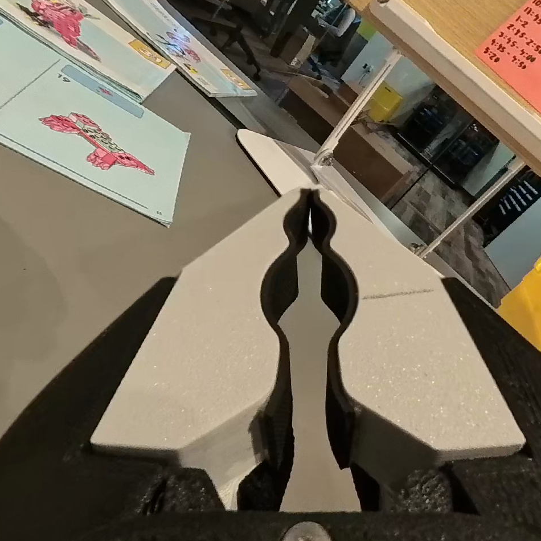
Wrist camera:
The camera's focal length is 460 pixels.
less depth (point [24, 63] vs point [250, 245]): Point [250, 245].
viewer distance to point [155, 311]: 3.6 inches.
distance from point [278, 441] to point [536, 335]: 7.3 inches.
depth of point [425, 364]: 3.0 inches.
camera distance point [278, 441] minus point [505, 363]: 4.5 inches.
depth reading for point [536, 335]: 10.8 inches.
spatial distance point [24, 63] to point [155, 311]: 10.0 inches.
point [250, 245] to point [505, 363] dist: 2.3 inches.
